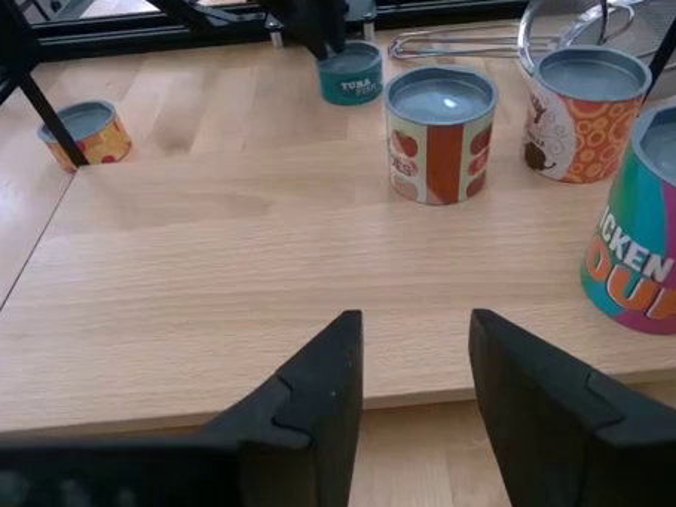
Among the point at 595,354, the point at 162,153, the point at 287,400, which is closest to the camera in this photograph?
the point at 287,400

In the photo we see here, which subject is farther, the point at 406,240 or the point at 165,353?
the point at 406,240

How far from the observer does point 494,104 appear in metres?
0.255

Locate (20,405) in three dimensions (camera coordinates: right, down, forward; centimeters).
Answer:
(-14.8, 7.1, 23.7)

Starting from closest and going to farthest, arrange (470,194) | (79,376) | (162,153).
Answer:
(79,376) < (470,194) < (162,153)

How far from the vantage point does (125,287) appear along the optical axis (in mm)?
279

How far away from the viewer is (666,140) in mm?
190

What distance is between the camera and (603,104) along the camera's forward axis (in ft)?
0.830

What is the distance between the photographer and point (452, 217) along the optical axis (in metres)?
0.286

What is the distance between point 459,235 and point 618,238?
9.2 centimetres

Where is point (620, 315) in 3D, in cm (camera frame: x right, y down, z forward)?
(13.6, 3.0, 22.1)

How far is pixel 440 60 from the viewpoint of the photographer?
0.502 metres

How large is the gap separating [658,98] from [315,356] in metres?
0.408

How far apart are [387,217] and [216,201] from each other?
0.113 metres

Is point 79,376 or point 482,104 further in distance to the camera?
point 482,104

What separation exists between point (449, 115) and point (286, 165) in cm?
12.1

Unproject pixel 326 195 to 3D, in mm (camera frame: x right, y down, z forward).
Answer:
(-7, -37, 313)

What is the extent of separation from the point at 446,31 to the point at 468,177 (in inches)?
13.25

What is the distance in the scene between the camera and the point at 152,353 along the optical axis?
0.811 feet

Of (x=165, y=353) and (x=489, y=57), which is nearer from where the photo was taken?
(x=165, y=353)

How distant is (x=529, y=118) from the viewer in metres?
0.290

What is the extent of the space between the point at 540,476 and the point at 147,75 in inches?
23.37

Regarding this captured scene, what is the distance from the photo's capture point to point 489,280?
0.252m
